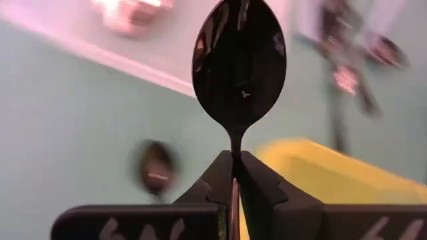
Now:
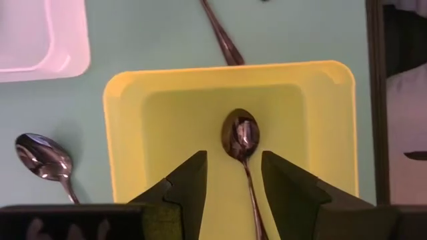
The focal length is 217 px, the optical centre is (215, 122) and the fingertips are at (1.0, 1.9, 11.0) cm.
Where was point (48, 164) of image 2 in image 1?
[155, 172]
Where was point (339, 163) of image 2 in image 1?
out of view
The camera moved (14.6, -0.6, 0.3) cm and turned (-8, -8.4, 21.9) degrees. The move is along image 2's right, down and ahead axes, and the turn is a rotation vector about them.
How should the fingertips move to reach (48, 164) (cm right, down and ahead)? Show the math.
Same point in image 1: (155, 172)
Lens distortion: small
With the camera's turn undone = (155, 172) rotated by (8, 8.4, -21.9) degrees = (205, 153)
Shift in x = 205 - 48 = 157 px
Pixels from centre = 205 - 215 = -10 px
Depth = (focal length * move right - pixels from centre * move ahead) / shift = (217 * 14.6 - (-10) * 0.3) / 157 = (3168.2 - (-3)) / 157 = 3171.2 / 157 = 20.2 cm
Right of the camera ~ -15.8 cm
Down from the camera ~ 4.0 cm
Offset = (right, down, depth) - fingertips = (-15.8, 4.0, 20.2) - (1.0, 1.9, 11.0) = (-16.8, 2.1, 9.2) cm
Between the fingers? no
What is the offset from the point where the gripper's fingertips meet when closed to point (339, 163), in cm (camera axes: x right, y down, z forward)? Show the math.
Same point in image 1: out of view, so can't triangulate
Depth by eye ~ 19.0 cm
Right of the camera = (x - centre x) * depth / focal length = (339 - 215) * 19.0 / 217 = 10.9 cm
Down from the camera = (y - centre y) * depth / focal length = (163 - 122) * 19.0 / 217 = 3.6 cm
Offset = (right, down, depth) - fingertips = (10.9, 3.6, 19.0) - (1.0, 1.9, 11.0) = (9.9, 1.7, 8.0) cm
Between the fingers? no
